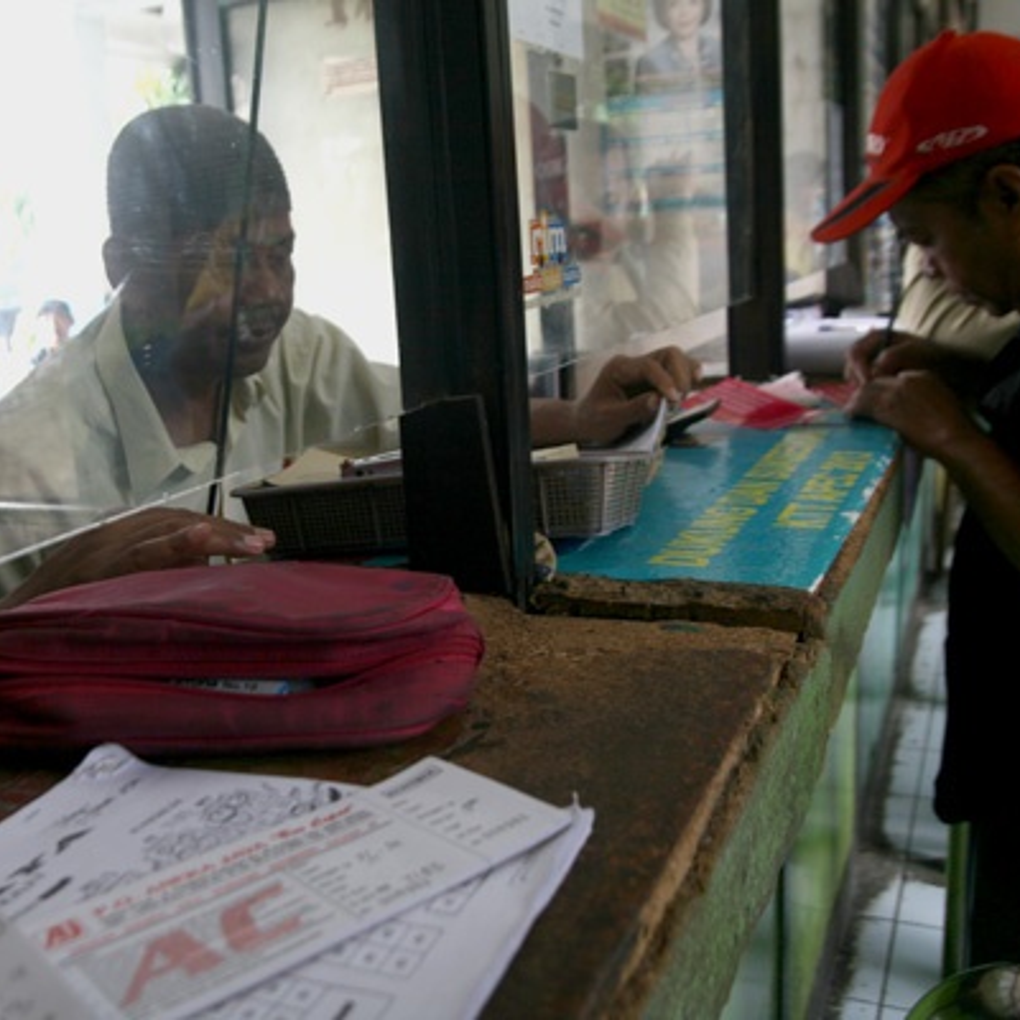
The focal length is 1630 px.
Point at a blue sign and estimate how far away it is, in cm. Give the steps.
Position in the image: (745, 508)
Edge pixels: (557, 569), (893, 455)
Size in the image = sqrt((893 - 557)^2 + (569 - 455)^2) = 355 px
True size ≈ 27.5 cm
Distance = focal length * true size / size in the image = 1630 * 27.5 / 355 = 126.3 cm
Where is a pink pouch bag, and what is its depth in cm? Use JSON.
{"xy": [225, 659], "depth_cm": 80.5}
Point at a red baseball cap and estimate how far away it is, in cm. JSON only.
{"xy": [952, 116], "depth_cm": 122.2}
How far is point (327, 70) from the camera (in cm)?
103.4
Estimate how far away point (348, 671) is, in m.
0.811
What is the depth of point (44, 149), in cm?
86.8
